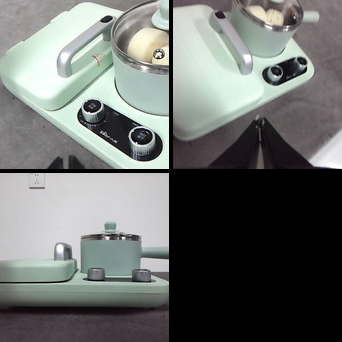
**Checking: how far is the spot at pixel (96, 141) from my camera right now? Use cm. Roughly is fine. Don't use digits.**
thirty-seven centimetres

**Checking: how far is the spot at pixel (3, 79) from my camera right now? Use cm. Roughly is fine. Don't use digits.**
forty-eight centimetres

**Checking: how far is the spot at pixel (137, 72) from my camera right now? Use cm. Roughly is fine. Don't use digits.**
thirty-five centimetres

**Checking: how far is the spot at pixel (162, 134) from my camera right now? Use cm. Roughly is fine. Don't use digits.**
thirty-six centimetres

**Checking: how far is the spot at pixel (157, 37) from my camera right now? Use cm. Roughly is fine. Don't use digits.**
thirty-nine centimetres

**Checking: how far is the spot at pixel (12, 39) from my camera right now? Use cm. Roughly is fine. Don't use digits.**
sixty-nine centimetres

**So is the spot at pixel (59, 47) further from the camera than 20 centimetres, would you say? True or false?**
true

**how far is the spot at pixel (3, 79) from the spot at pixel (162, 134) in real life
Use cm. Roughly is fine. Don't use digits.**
twenty-nine centimetres

